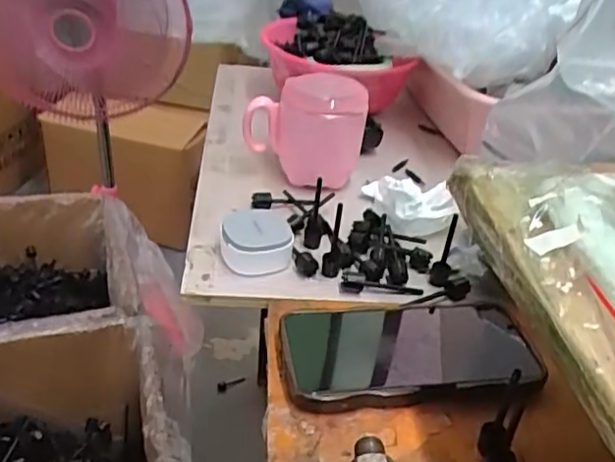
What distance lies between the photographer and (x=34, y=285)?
0.969m

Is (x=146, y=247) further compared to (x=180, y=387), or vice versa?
(x=146, y=247)

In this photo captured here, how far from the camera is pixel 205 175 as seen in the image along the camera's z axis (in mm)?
610

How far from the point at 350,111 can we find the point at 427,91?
0.693 ft

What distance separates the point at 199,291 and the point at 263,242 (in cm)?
6.0

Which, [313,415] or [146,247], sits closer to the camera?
[313,415]

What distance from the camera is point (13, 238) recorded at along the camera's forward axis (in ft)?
3.450

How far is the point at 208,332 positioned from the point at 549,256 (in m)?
1.162

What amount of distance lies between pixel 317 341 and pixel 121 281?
307 mm

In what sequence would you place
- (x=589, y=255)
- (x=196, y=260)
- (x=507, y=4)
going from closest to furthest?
(x=589, y=255)
(x=196, y=260)
(x=507, y=4)

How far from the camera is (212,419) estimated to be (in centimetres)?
141.8

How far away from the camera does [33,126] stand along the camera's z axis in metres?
1.613

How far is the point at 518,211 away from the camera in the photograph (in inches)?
12.44

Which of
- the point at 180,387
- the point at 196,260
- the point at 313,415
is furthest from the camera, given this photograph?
the point at 180,387

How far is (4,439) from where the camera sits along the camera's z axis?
31.09 inches

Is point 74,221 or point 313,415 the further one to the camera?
point 74,221

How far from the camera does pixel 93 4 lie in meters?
0.883

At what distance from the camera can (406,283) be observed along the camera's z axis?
0.484 meters

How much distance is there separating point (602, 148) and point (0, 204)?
96.6cm

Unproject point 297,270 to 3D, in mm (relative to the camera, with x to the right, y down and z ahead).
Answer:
(-8, 31, 488)

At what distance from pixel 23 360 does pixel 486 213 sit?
651mm

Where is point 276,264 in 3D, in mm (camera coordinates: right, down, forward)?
(-24, 26, 485)

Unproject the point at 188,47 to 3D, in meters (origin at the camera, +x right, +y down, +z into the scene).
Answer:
(-0.173, -0.265, 0.907)
